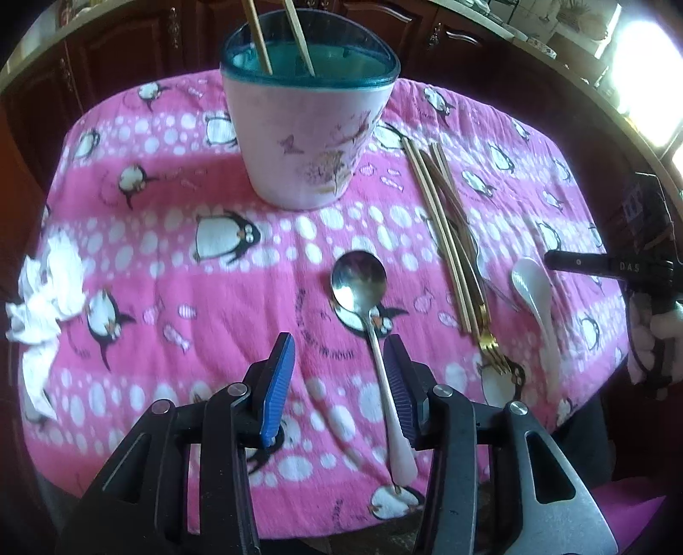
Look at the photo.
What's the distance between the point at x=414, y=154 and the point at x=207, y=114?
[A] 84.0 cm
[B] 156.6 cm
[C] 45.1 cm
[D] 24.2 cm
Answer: D
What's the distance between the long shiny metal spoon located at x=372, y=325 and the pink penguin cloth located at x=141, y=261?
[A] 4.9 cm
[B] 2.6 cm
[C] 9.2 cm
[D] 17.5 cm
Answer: D
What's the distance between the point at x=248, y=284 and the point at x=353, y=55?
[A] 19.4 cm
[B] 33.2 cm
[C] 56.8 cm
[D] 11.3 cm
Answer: A
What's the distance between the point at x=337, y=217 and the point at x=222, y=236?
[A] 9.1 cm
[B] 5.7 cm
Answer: A
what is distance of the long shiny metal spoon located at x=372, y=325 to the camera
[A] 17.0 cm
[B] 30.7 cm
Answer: A
